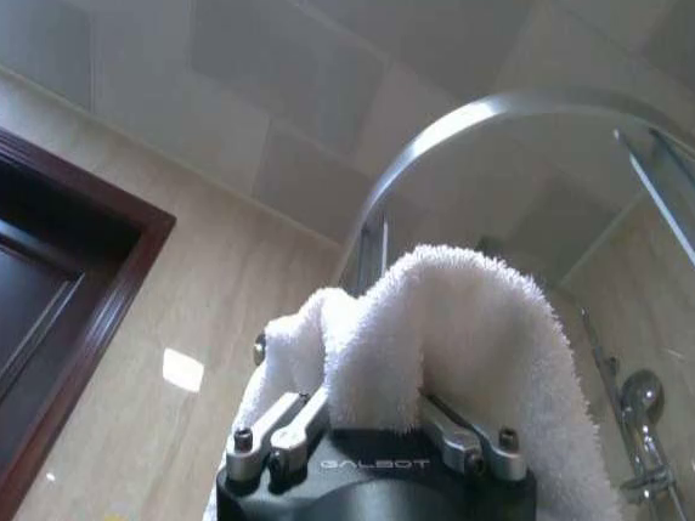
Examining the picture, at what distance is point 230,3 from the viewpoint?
45.38 inches

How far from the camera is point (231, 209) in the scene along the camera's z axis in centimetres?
144.8

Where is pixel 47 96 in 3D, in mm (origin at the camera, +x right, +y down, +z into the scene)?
(-1056, -434, 1364)

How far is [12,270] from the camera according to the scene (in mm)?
1138

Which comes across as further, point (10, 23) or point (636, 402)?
point (10, 23)

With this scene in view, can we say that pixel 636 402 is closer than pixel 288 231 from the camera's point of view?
Yes

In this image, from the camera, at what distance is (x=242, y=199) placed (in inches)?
59.04

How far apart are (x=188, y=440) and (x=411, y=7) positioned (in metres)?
1.055

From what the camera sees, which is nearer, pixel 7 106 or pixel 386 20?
pixel 386 20

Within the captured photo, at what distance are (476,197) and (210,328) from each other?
0.929 metres

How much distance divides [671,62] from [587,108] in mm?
546

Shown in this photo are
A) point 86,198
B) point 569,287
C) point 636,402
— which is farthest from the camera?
point 569,287

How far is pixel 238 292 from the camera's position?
4.188ft

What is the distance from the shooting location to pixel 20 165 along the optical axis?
47.16 inches

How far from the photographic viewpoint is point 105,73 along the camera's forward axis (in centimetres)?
130.6

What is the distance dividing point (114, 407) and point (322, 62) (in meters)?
0.916

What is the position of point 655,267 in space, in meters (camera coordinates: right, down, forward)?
(0.922, 0.016, 1.187)

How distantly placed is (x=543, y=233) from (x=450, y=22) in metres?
0.662

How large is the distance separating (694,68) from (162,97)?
5.301 feet

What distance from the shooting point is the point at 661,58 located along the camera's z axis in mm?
1105

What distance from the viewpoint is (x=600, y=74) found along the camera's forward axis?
1.142 m

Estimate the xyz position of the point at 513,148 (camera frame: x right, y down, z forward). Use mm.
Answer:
(528, -267, 1259)

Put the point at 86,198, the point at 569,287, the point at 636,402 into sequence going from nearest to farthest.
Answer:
the point at 636,402 → the point at 86,198 → the point at 569,287
